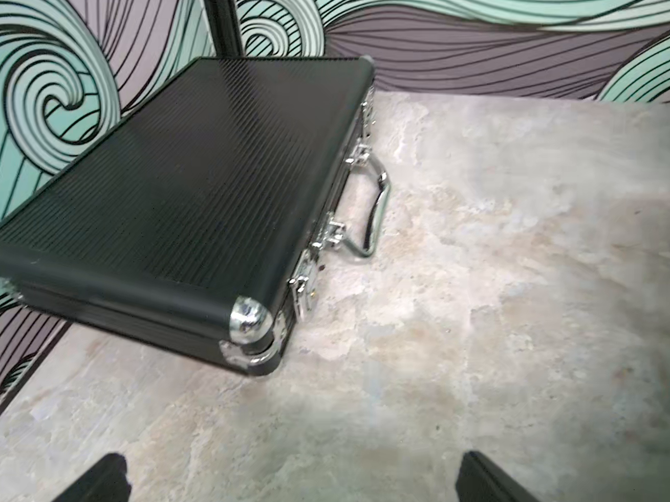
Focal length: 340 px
Q1. Point (353,1) — depth? No need to be exact.
A1. Roughly 0.44 m.

Q2. Kindly provide the distance between point (142,455) and point (431,313). No need to be exact.
A2. ~0.19 m

Q3. How far is point (432,491) from me, looking through this camera? No need to be exact.
A3. I'd say 0.16 m.

Q4. So which is further, point (431,313) or point (325,443)?
A4. Point (431,313) is farther.

Q5. Camera-to-point (435,247) range? No need to be exact.
A5. Close to 0.27 m.

Q6. Quick one: point (279,182) nearer the lens than point (142,455)? True or false?
A6. False.

